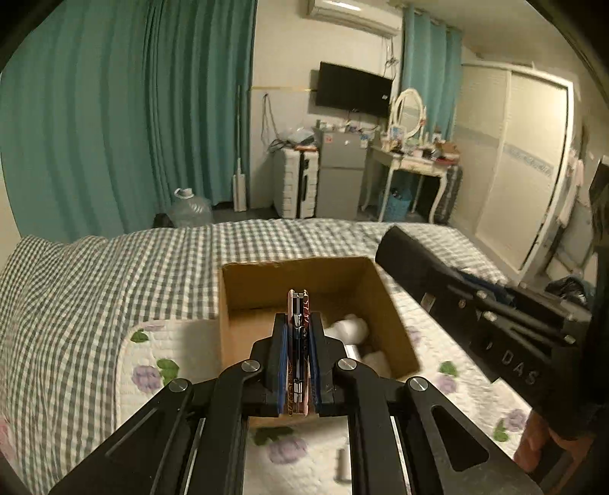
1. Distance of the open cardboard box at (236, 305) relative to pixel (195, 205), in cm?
~132.3 centimeters
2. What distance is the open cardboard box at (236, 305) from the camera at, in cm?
That's 33.8 centimeters.
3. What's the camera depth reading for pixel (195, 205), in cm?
143.9 centimeters or so.
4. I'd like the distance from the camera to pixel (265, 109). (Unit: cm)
The depth is 169.6 centimeters.
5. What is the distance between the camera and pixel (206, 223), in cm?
152.9 centimeters or so.
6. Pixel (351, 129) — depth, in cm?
166.1 centimeters from the camera.
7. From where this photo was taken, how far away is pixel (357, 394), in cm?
The depth is 6.0 centimeters.
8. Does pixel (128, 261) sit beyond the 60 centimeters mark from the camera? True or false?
false
